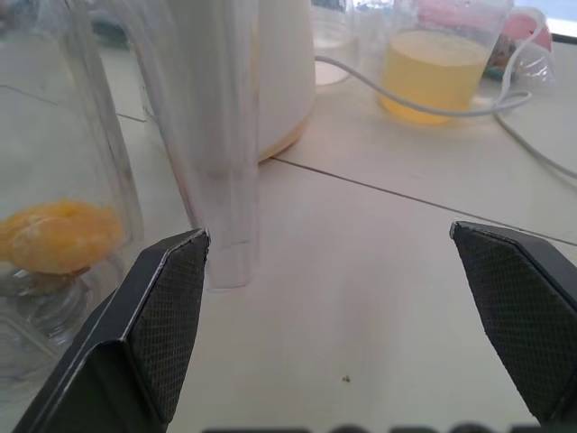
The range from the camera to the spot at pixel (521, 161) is 29.1 centimetres.
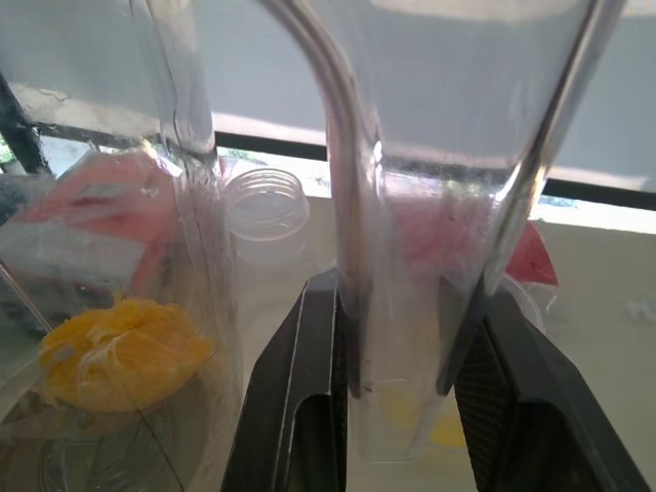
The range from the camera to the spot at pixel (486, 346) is 6.6 centimetres.
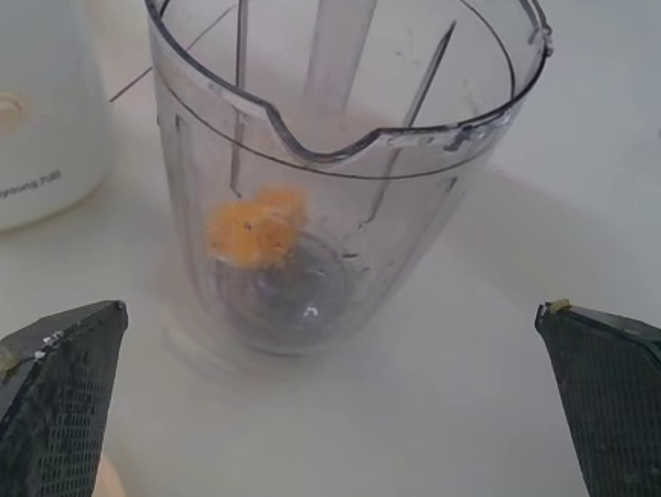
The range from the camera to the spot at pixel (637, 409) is 7.7 centimetres.
